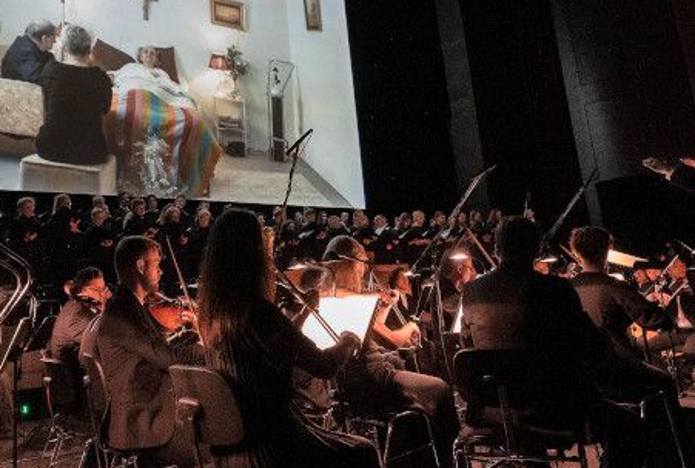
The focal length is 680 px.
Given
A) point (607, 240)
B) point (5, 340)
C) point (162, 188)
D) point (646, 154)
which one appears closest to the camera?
point (607, 240)

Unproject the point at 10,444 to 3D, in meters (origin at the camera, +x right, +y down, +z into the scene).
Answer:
(-3.15, 1.96, 6.21)

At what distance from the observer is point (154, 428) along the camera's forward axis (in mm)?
3192

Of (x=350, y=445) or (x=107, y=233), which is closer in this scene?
(x=350, y=445)

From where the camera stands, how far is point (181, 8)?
10.2m

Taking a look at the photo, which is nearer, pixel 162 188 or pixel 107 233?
pixel 107 233

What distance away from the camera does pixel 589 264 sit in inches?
165

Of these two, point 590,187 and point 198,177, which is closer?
point 198,177

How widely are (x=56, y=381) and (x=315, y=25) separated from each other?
362 inches

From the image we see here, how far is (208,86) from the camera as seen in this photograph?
10.4 m

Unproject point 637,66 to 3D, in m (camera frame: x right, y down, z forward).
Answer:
(5.09, -3.00, 12.48)

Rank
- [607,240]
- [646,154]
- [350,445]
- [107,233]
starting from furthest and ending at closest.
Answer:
[646,154]
[107,233]
[607,240]
[350,445]

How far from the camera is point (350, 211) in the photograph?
12.5 metres

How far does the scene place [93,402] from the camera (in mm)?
3594

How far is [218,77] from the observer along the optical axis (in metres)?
10.5

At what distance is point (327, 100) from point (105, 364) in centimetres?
975

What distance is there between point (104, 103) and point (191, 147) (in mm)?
1502

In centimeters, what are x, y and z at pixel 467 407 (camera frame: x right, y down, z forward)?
(53, 78, 327)

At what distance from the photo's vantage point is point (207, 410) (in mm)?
2337

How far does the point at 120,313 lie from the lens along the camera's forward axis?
3195 mm

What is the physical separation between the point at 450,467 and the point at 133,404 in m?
1.92

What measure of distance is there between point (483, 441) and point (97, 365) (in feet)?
6.32

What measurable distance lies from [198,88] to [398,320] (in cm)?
628
